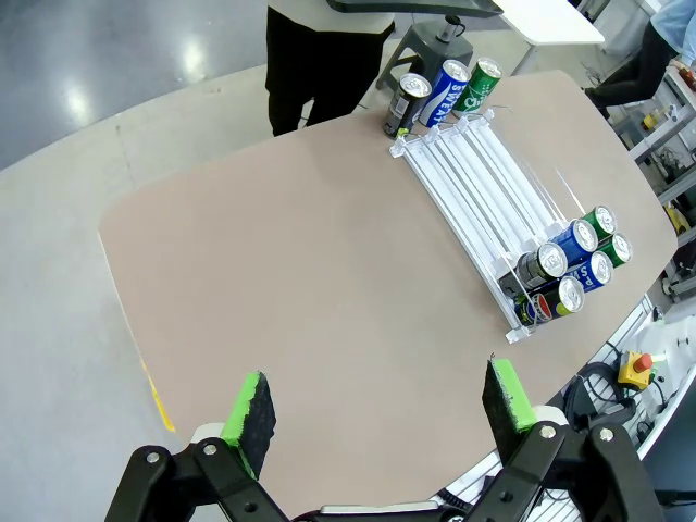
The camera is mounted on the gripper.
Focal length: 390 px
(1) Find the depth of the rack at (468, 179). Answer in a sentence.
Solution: The rack at (468, 179) sits 26.0 inches from the camera.
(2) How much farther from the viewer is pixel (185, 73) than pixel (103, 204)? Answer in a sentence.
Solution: The distance from the camera to pixel (185, 73) exceeds that to pixel (103, 204) by 11.7 inches.
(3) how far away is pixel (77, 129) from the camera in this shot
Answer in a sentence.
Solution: The camera's distance to pixel (77, 129) comes out to 56.8 inches.
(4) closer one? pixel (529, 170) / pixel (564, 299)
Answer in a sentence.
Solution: Measured from the camera, the closer of pixel (529, 170) and pixel (564, 299) is pixel (564, 299).
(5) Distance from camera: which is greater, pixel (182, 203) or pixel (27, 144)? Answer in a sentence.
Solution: Comparing pixel (182, 203) with pixel (27, 144), the object at greater depth is pixel (27, 144).
